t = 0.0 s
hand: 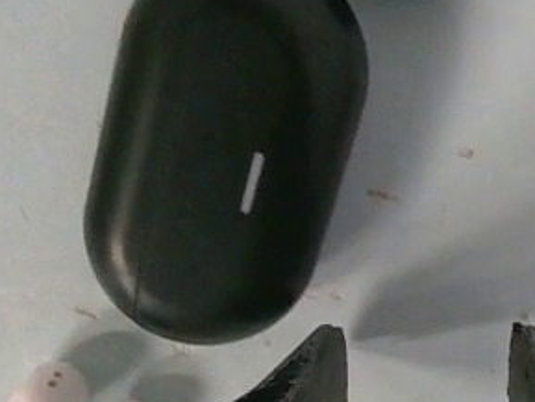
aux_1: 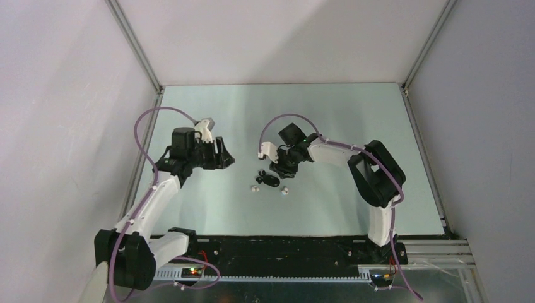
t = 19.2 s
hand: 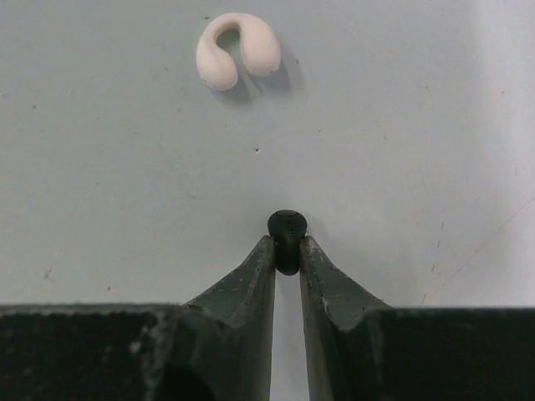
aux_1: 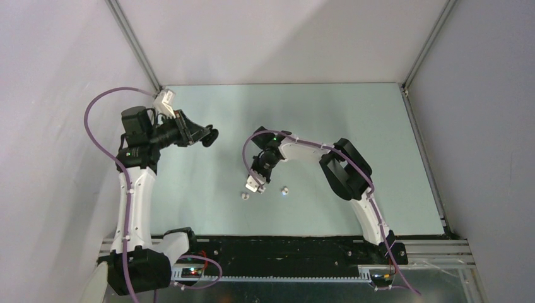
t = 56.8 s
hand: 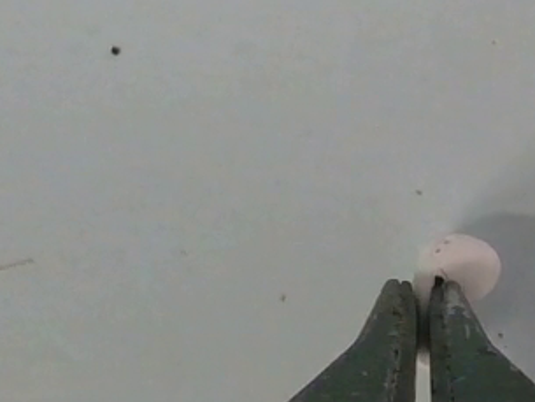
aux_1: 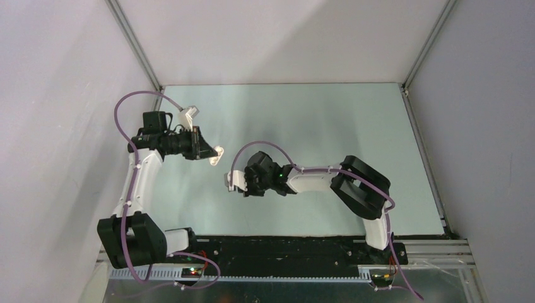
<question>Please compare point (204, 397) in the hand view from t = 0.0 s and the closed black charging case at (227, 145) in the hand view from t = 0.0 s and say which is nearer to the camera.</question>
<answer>the closed black charging case at (227, 145) in the hand view from t = 0.0 s</answer>
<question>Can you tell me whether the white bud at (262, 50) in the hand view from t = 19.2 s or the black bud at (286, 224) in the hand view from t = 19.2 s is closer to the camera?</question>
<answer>the white bud</answer>
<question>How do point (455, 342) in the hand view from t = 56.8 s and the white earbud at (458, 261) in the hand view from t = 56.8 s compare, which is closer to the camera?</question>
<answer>point (455, 342) in the hand view from t = 56.8 s</answer>
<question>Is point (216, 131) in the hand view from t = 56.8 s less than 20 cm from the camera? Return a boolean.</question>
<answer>true</answer>
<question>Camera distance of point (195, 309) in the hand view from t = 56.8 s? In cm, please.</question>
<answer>~16.2 cm</answer>
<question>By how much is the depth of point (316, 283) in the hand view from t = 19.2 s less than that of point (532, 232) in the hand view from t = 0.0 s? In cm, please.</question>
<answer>4.9 cm</answer>
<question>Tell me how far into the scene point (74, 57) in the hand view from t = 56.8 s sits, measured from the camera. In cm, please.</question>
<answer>~16.1 cm</answer>
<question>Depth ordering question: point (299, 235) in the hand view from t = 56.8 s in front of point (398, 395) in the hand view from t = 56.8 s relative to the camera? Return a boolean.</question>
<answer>false</answer>
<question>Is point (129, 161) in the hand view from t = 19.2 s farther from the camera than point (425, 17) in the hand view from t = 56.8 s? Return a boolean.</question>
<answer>false</answer>
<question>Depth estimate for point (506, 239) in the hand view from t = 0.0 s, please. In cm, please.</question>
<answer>~14.3 cm</answer>
